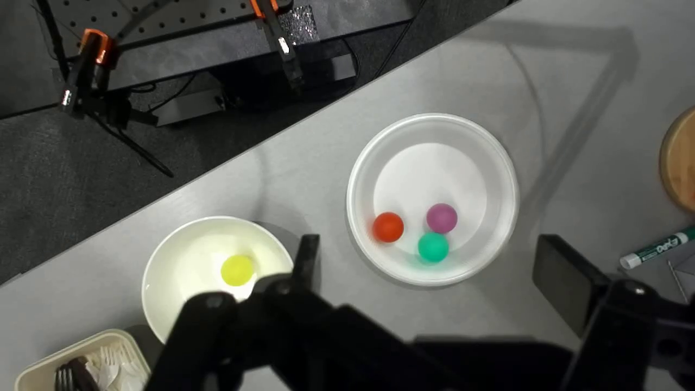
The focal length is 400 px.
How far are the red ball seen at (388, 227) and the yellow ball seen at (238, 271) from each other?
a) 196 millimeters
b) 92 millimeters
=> a)
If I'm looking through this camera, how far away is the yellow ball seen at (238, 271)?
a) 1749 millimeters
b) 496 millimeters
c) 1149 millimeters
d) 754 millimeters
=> b)
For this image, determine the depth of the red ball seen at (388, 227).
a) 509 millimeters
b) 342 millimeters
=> a)
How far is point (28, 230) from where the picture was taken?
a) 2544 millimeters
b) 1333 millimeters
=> b)
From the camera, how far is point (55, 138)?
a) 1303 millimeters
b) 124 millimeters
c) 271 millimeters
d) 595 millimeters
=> a)
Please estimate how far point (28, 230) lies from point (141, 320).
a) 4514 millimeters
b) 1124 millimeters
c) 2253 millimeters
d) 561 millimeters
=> b)
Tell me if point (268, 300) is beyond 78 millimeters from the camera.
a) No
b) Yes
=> b)
